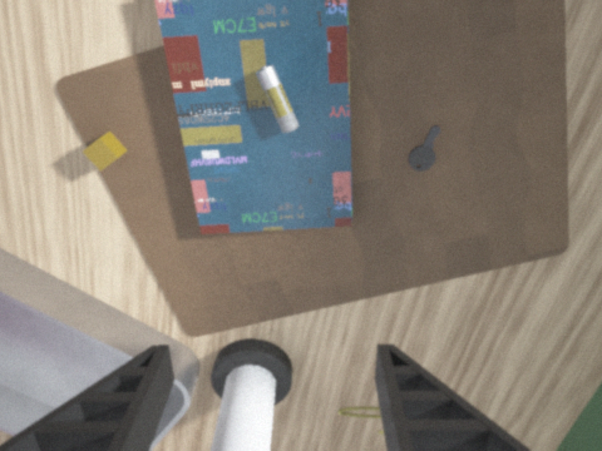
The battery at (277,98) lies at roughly 33.7 cm from the camera.
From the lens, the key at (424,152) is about 38.1 cm away.
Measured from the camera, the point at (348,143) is 36.6 cm away.
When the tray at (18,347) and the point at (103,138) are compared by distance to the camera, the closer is the point at (103,138).
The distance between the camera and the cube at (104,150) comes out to 37.0 cm.
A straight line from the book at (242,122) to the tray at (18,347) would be 36.9 cm long.
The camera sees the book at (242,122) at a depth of 36.0 cm.
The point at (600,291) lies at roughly 45.0 cm from the camera.
